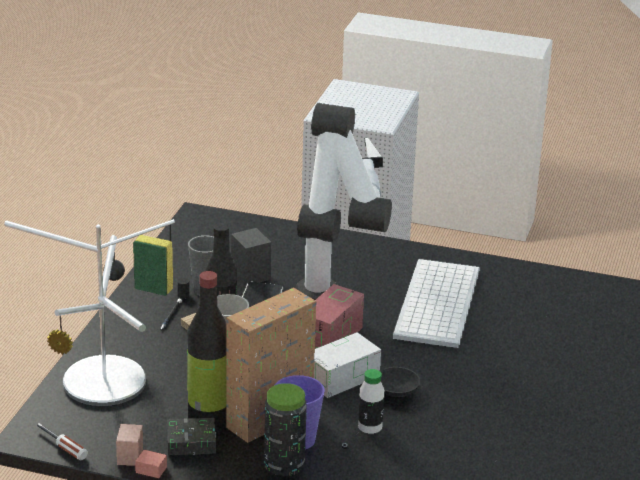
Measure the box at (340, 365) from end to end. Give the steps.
Physical size ≈ 13.6 cm
Edge pixels: (314, 376), (380, 349)
Apparent size = √((380 - 314)² + (376 - 349)²) = 71 px
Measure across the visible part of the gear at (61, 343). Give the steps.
Physical size ≈ 4.6 cm
Edge pixels: (50, 332), (68, 350)
Apparent size = √((68 - 50)² + (350 - 332)²) = 25 px
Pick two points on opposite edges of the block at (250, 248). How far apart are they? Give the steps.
Physical size ≈ 10.9 cm
Edge pixels: (246, 230), (259, 281)
Apparent size = √((259 - 246)² + (281 - 230)²) = 53 px
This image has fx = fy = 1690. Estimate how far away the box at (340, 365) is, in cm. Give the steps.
Distance = focal length × physical size / apparent size = 1690 × 13.6 / 71 = 323.7 cm
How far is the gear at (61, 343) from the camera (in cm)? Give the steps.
Distance = focal length × physical size / apparent size = 1690 × 4.6 / 25 = 311.0 cm
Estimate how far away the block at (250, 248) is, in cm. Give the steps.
Distance = focal length × physical size / apparent size = 1690 × 10.9 / 53 = 347.6 cm
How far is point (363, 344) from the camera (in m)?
3.186
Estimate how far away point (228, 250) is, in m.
3.235
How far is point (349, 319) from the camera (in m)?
3.283
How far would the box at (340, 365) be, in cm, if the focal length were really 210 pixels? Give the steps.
Distance = focal length × physical size / apparent size = 210 × 13.6 / 71 = 40.2 cm
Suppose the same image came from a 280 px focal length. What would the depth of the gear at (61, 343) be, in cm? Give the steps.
Distance = focal length × physical size / apparent size = 280 × 4.6 / 25 = 51.5 cm
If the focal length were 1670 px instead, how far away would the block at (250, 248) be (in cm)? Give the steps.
Distance = focal length × physical size / apparent size = 1670 × 10.9 / 53 = 343.5 cm
